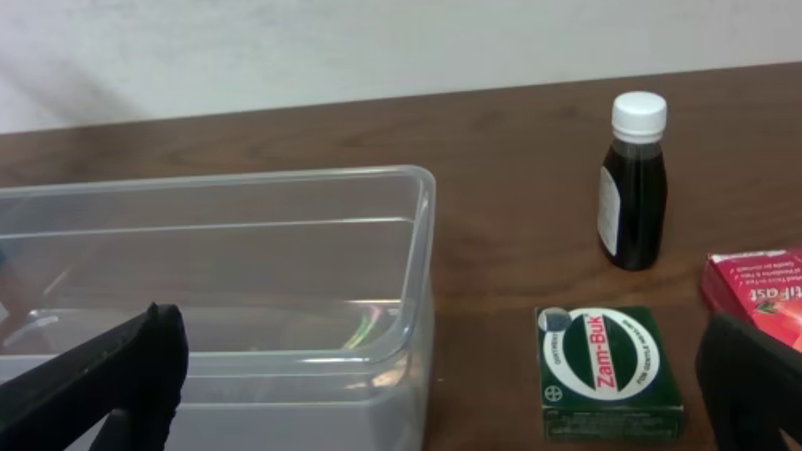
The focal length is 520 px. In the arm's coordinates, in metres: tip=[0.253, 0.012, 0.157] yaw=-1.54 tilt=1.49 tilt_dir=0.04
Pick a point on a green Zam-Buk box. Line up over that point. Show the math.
Green Zam-Buk box: pixel (606, 371)
Going straight down, the gripper lands: below the image
Gap right in the image: about 0.058 m
Gap up in the image: about 0.102 m
Image right, in the arm's axes = (cos(yaw), sin(yaw)) = (cos(-1.54), sin(-1.54)) = (0.031, -1.000)
Image up, in the arm's axes = (-sin(yaw), cos(yaw)) = (1.000, 0.031)
Move = gap right * image right + gap up * image up = 0.058 * (0.031, -1.000) + 0.102 * (1.000, 0.031) = (0.104, -0.055) m
Goal = tip + move = (0.253, 0.012) + (0.104, -0.055) = (0.357, -0.043) m
Distance to move = sqrt(0.104^2 + (-0.055)^2) = 0.118 m
Already lined up (within 0.02 m)? 0.118 >= 0.02, so no
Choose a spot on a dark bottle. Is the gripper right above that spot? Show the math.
Dark bottle: pixel (633, 183)
Going straight down, the gripper lands: below the image
Gap right in the image: about 0.099 m
Gap up in the image: about 0.196 m
Image right, in the arm's axes = (cos(yaw), sin(yaw)) = (cos(-1.54), sin(-1.54)) = (0.031, -1.000)
Image up, in the arm's axes = (-sin(yaw), cos(yaw)) = (1.000, 0.031)
Move = gap right * image right + gap up * image up = 0.099 * (0.031, -1.000) + 0.196 * (1.000, 0.031) = (0.199, -0.093) m
Goal = tip + move = (0.253, 0.012) + (0.199, -0.093) = (0.452, -0.081) m
Distance to move = sqrt(0.199^2 + (-0.093)^2) = 0.220 m
Lined up (within 0.02 m)? 0.220 >= 0.02, so no
